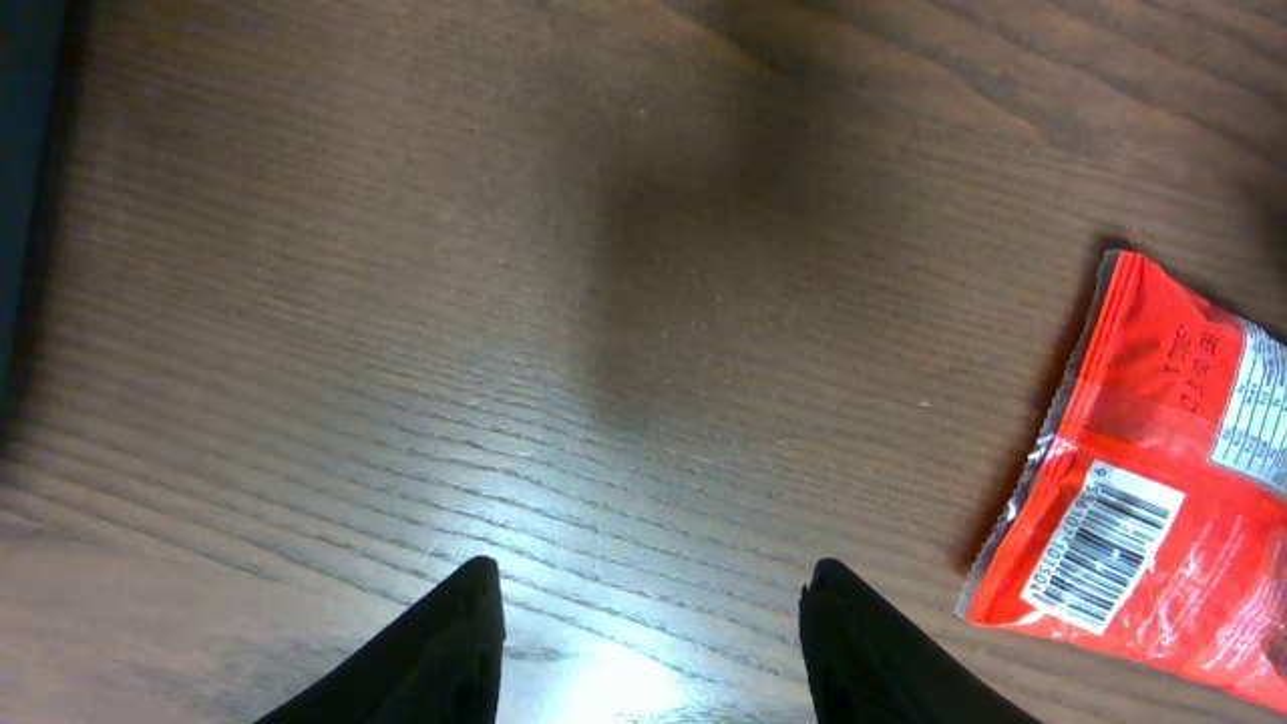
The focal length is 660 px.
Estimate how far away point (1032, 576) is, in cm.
18.0
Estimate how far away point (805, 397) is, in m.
0.193
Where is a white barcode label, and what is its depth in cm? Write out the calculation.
Location: (1111, 533)
Edges: (1063, 619), (1143, 477)
Apparent size = sqrt((1143 - 1063)^2 + (619 - 477)^2) = 163 px
Actual size ≈ 4.5 cm
Distance from the camera = focal length * actual size / apparent size = 660 * 4.5 / 163 = 18.2 cm
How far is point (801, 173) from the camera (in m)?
0.189
